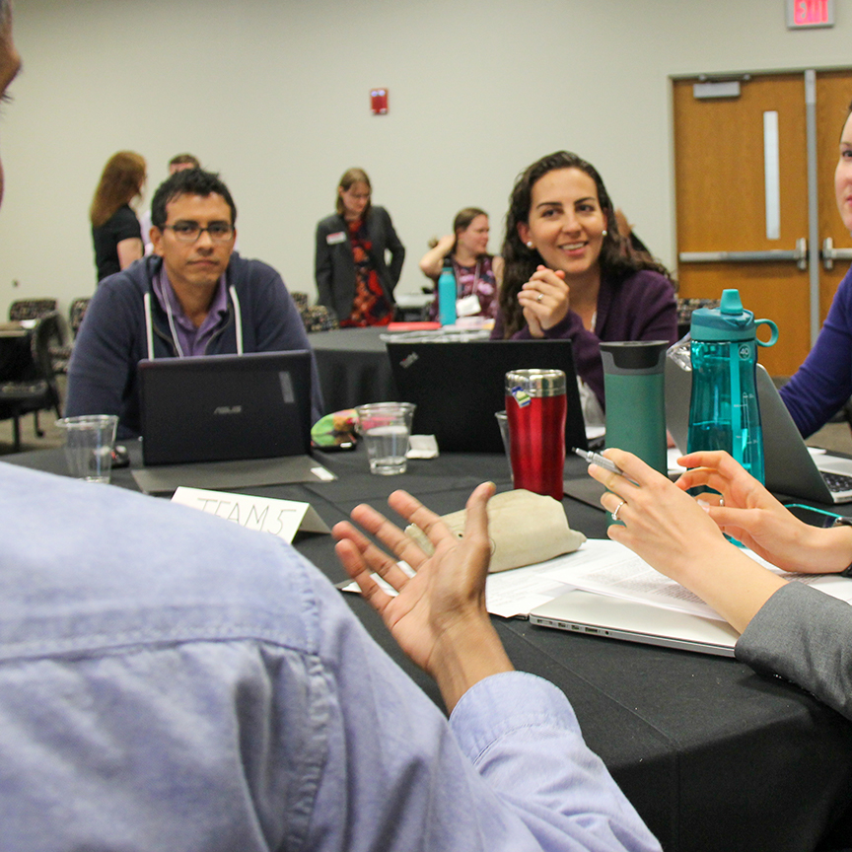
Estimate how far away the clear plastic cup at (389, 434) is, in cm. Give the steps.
Edge pixels: (385, 402), (385, 475)
True span ~ 13.5 cm
Span in the image = 475 - 402 = 73 px
Focal length ~ 970 px
Distance = focal length * true span / span in the image = 970 * 13.5 / 73 = 179.4 cm
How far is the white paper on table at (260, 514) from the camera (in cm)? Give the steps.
Edge pixels: (172, 501), (322, 521)
True span ~ 20.4 cm
Span in the image = sqrt((322 - 172)**2 + (521 - 501)**2) = 151 px
Distance = focal length * true span / span in the image = 970 * 20.4 / 151 = 131.0 cm
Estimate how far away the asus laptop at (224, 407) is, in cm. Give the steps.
Edge pixels: (140, 413), (311, 402)
True span ~ 32.3 cm
Span in the image = sqrt((311 - 140)**2 + (413 - 402)**2) = 171 px
Distance = focal length * true span / span in the image = 970 * 32.3 / 171 = 183.2 cm
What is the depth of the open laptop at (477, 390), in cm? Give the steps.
Edge pixels: (397, 393), (579, 393)
True span ~ 36.1 cm
Span in the image = 579 - 397 = 182 px
Distance = focal length * true span / span in the image = 970 * 36.1 / 182 = 192.4 cm
